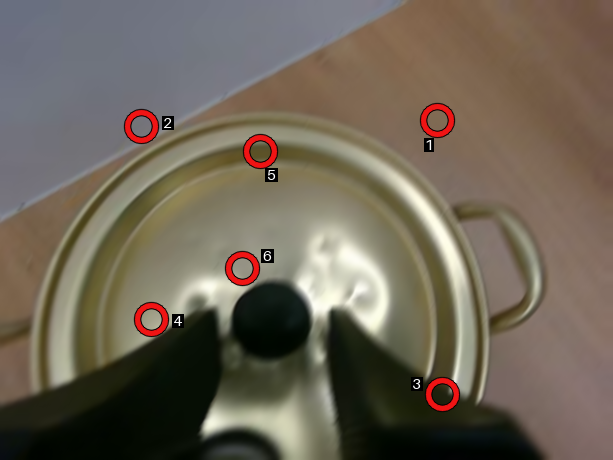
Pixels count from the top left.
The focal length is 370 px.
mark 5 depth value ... 152 mm
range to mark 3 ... 65 mm
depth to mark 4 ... 142 mm
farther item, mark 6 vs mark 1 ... mark 1
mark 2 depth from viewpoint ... 228 mm
